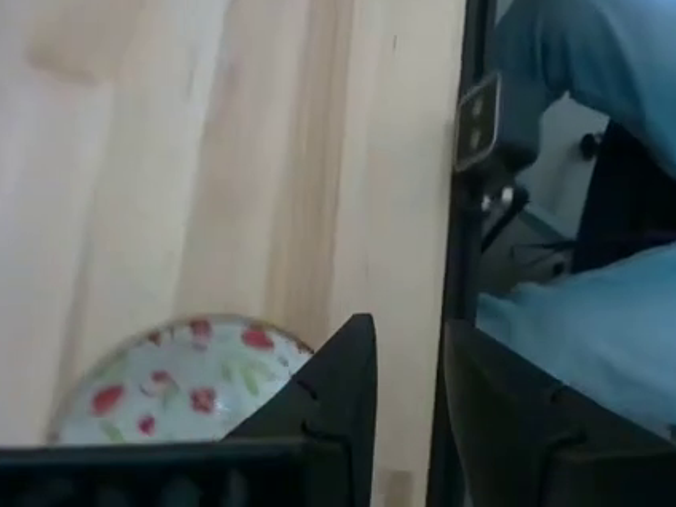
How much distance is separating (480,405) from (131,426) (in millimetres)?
209

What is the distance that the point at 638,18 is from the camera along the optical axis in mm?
560

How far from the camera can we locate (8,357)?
0.269 meters

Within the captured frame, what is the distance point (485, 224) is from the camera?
0.294 meters

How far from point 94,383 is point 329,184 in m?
0.159

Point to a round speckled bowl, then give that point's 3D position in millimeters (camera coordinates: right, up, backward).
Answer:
(182, 380), at (-74, -61, -253)

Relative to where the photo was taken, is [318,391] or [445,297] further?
[445,297]

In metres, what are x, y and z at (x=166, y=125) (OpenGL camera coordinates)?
(-0.101, 0.076, -0.311)

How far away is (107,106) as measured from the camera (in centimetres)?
30.4

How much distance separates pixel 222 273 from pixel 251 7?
0.554ft

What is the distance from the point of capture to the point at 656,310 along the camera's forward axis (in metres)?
0.509

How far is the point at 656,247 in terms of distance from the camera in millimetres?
580

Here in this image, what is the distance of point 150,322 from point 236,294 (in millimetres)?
49

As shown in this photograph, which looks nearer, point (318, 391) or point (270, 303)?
point (318, 391)

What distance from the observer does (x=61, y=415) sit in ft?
0.861

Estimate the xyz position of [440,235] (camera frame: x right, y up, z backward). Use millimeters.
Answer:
(61, 11, -304)

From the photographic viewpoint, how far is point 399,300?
0.295 m
